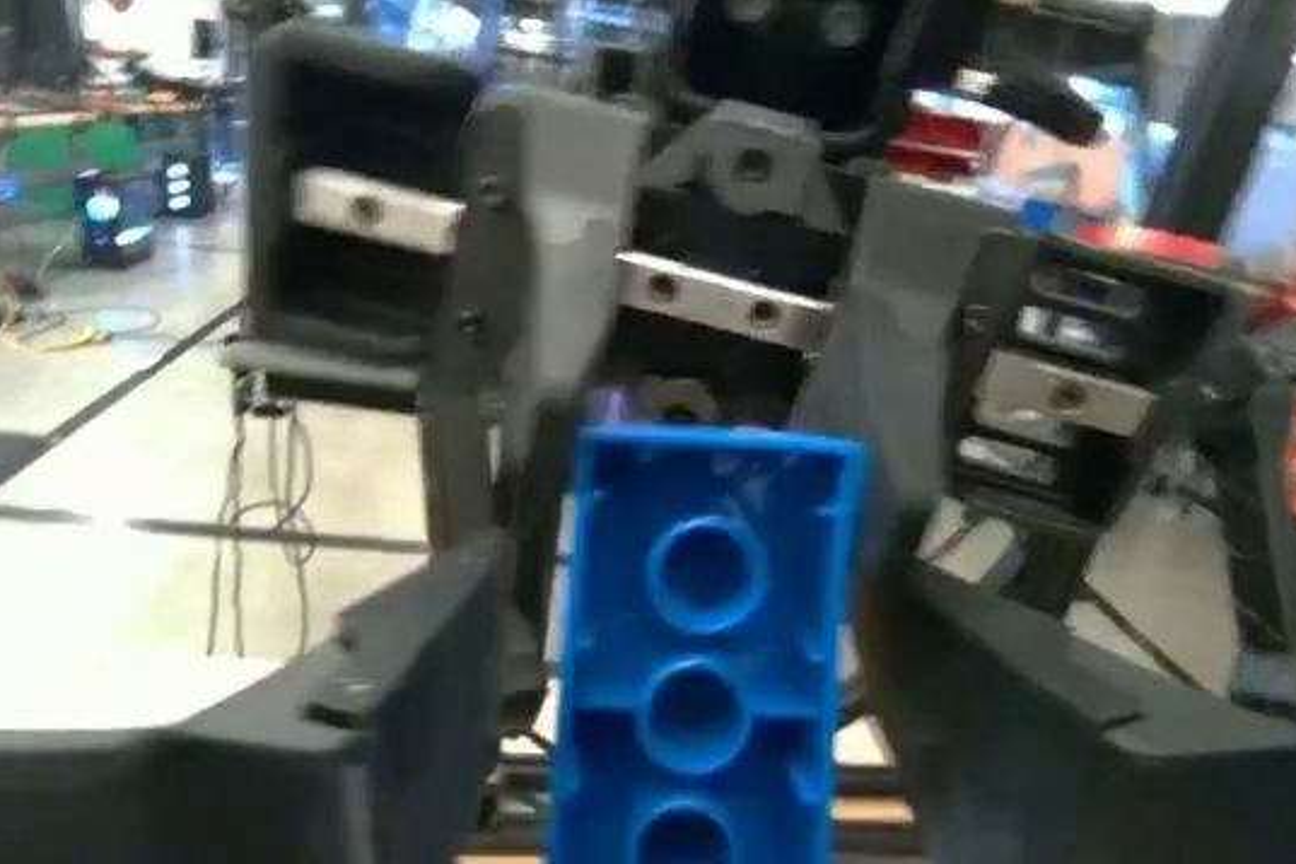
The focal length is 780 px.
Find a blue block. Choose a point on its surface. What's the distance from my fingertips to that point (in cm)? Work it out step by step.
Where the fingertips would meet: at (691, 573), depth ≈ 11.0 cm
Blue block: at (717, 510), depth ≈ 8.6 cm
Ahead = object depth - fingertip depth = 8.6 - 11.0 = -2.4 cm
Right of the fingertips ≈ 0.1 cm
Down from the fingertips ≈ -1.1 cm
Distance = √(ahead² + right² + down²) = √((-2.4)² + 0.1² + (-1.1)²) = 2.6 cm
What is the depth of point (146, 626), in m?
1.878
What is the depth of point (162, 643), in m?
1.835
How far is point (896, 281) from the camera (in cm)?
12.6
